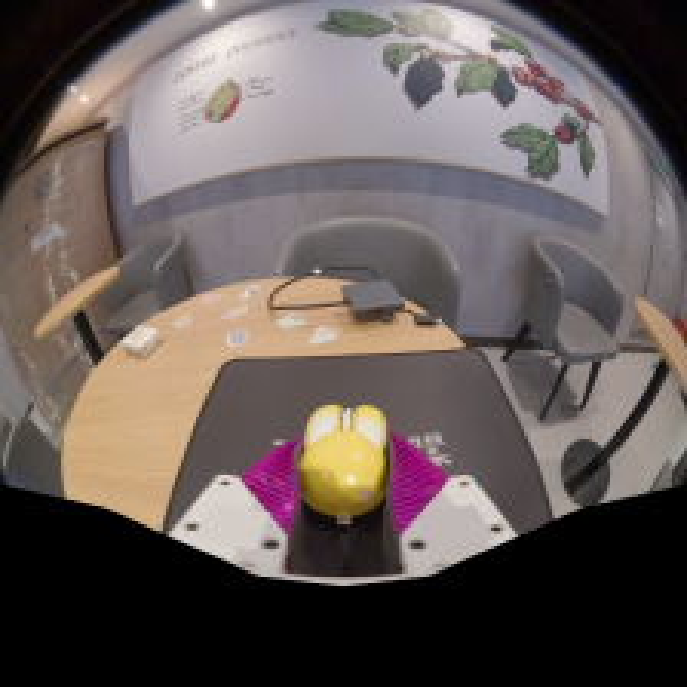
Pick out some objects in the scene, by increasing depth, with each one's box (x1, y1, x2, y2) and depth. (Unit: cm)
1. black mat: [166, 350, 552, 534]; 23.0 cm
2. white card box: [123, 325, 163, 356]; 30.7 cm
3. paper sticker: [310, 328, 337, 344]; 33.2 cm
4. paper sticker: [227, 328, 248, 347]; 33.4 cm
5. paper sticker: [276, 313, 307, 331]; 35.8 cm
6. gray chair: [279, 218, 460, 328]; 99.4 cm
7. gray chair: [101, 236, 193, 337]; 143.7 cm

